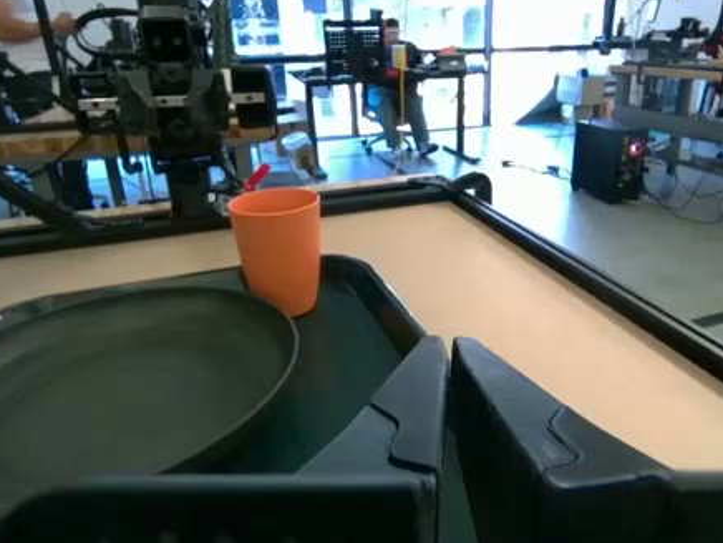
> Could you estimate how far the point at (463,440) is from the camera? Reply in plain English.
I'd say 0.09 m.
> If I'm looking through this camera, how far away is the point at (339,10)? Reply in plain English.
Close to 4.70 m.
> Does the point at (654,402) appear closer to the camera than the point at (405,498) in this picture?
nope
